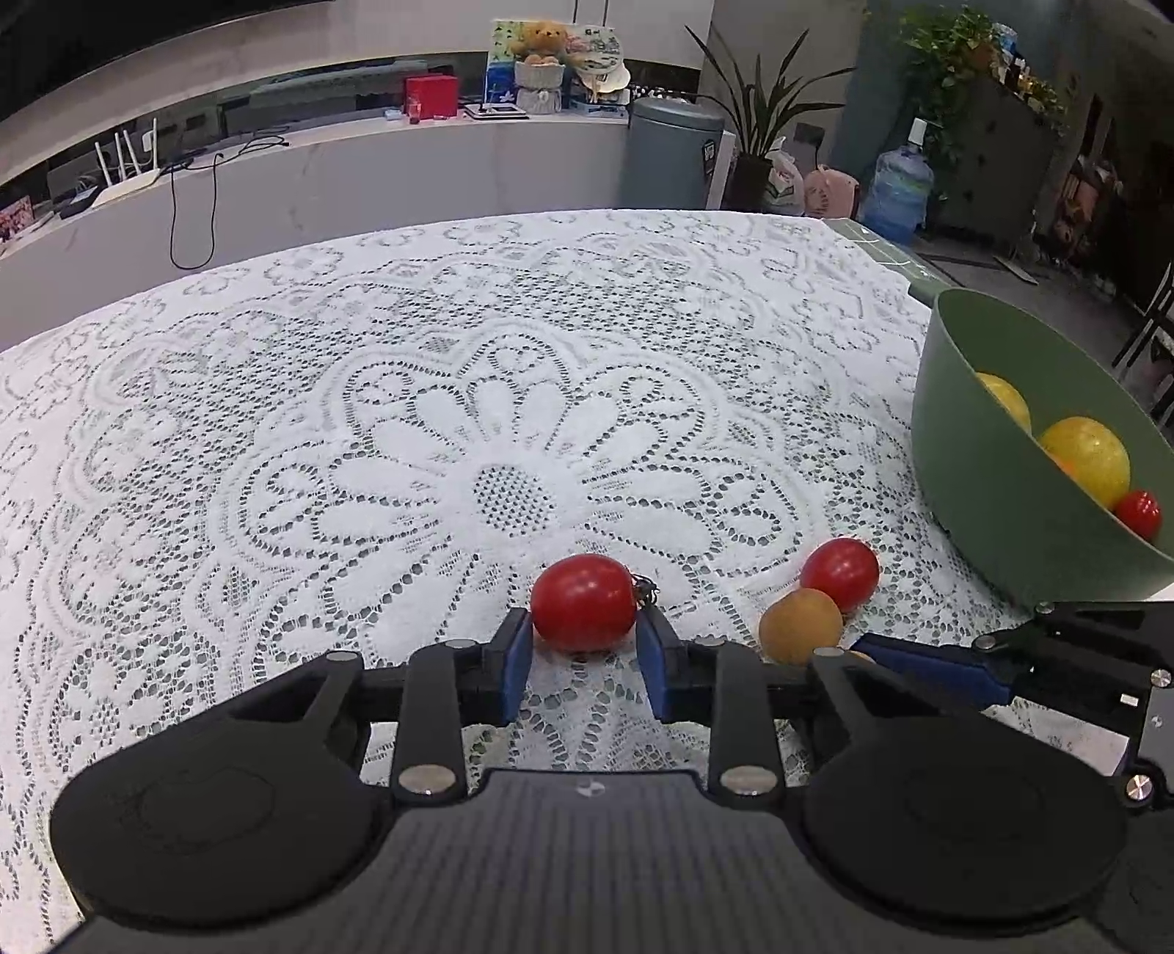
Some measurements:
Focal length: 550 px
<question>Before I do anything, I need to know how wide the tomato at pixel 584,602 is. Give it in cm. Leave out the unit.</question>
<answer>2.9</answer>
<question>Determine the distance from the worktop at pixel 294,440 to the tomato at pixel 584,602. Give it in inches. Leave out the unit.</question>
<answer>6.1</answer>
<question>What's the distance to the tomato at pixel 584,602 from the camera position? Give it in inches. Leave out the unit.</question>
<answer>5.8</answer>
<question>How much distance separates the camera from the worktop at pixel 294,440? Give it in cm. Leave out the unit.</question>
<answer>21.7</answer>
